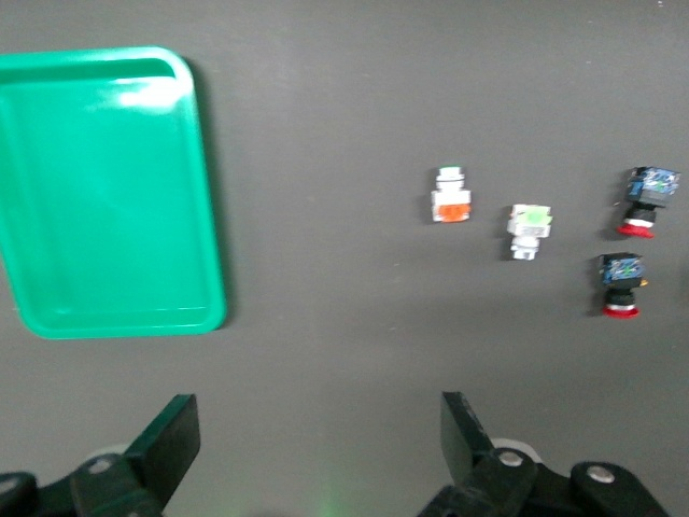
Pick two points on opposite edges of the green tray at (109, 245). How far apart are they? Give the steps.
Actual size ≈ 33.3 cm
Edges: (99, 49), (116, 335)
Apparent size = sqrt((116 - 99)^2 + (335 - 49)^2) = 287 px
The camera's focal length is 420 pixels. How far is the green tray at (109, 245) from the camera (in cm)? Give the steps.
Depth = focal length * actual size / apparent size = 420 * 33.3 / 287 = 48.7 cm
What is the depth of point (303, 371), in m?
0.567
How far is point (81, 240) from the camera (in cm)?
52.3
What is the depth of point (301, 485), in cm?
62.0
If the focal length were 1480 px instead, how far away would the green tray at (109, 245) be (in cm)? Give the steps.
Depth = focal length * actual size / apparent size = 1480 * 33.3 / 287 = 171.7 cm
